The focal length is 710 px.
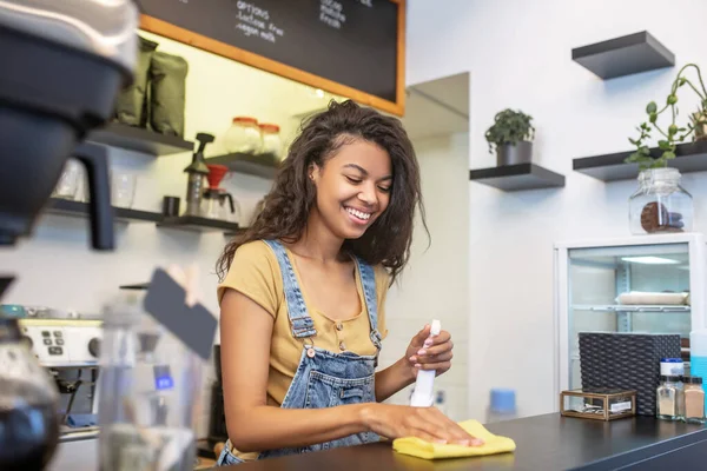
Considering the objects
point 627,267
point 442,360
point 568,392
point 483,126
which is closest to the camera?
point 442,360

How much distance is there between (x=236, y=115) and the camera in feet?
11.5

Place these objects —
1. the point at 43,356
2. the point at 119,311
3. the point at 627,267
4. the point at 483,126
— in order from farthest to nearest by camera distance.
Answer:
the point at 483,126
the point at 627,267
the point at 43,356
the point at 119,311

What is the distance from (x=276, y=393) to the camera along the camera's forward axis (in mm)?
1525

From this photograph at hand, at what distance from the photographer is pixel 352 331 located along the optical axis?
1628mm

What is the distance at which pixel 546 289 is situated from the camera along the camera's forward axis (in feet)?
10.1

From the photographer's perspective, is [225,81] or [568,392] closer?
[568,392]

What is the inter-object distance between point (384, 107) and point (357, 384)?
1665 mm

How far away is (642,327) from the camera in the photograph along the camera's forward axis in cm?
277

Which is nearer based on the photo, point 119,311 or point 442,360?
point 119,311

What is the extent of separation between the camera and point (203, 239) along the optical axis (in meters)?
3.35

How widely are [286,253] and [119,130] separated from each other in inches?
57.4

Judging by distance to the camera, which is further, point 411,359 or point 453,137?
point 453,137

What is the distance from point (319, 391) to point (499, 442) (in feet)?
1.52

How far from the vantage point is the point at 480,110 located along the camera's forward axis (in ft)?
11.1

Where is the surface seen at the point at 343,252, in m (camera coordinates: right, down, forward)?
(-0.03, 0.04, 1.82)

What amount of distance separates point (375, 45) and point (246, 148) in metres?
0.75

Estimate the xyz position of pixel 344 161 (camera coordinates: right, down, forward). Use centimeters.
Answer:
(-2, -17, 167)

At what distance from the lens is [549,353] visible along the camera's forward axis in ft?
9.99

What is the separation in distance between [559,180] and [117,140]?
1833mm

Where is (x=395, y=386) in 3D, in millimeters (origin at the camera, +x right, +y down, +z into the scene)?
(101, 366, 1726)

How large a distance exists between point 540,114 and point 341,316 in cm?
189

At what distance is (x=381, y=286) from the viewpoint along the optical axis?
1.85 m
